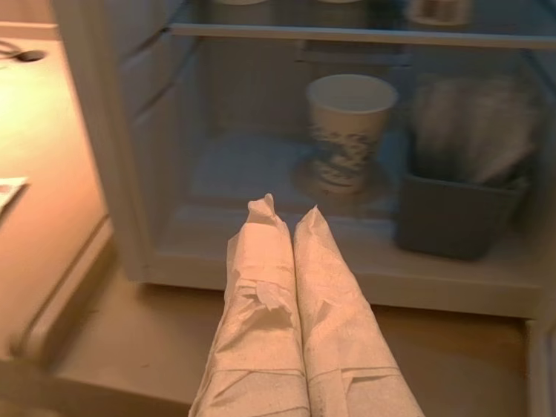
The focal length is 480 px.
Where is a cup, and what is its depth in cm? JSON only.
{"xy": [353, 99], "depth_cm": 40.3}
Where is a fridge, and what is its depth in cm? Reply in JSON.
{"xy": [195, 69], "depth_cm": 44.0}
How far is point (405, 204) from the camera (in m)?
0.358
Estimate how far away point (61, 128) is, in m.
0.672
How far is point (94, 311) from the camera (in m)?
0.431
